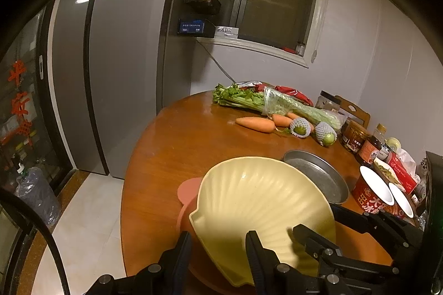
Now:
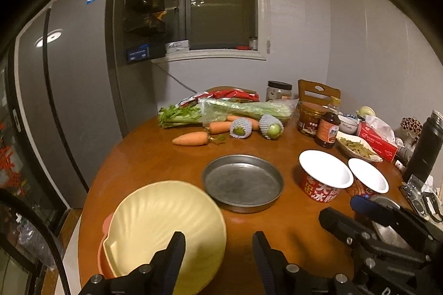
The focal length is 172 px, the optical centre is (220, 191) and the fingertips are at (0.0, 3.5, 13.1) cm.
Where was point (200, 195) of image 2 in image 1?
[305, 180]
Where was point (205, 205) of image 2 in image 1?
[310, 191]
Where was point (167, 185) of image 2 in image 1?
[267, 161]
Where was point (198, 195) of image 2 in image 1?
[303, 179]
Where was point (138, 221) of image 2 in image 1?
[228, 195]
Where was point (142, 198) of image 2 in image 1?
[237, 170]
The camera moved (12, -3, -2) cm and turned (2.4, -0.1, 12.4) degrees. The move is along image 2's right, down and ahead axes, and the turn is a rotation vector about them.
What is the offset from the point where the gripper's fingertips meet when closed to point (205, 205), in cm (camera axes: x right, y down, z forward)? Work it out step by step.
Match in image 1: (310, 191)
Lens distortion: too large to triangulate
Estimated depth ≈ 19.7 cm
Right of the camera = (x - centre x) × depth / focal length = (205 - 220) × 19.7 / 172 = -1.7 cm
Down from the camera = (y - centre y) × depth / focal length = (205 - 191) × 19.7 / 172 = 1.6 cm
From the fingertips = (right, down, depth) - fingertips = (-1.7, 1.6, 19.7) - (0.0, 3.5, 13.1) = (-1.7, -1.9, 6.6) cm
Between the fingers? no
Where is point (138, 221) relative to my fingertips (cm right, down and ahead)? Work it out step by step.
Match in image 1: (228, 195)
Lens distortion: too large to triangulate
Estimated depth ≈ 20.7 cm
Right of the camera ≈ -10.9 cm
Down from the camera ≈ 3.9 cm
From the fingertips = (right, down, depth) - fingertips = (-10.9, 3.9, 20.7) - (0.0, 3.5, 13.1) = (-10.9, 0.4, 7.6) cm
Between the fingers? no
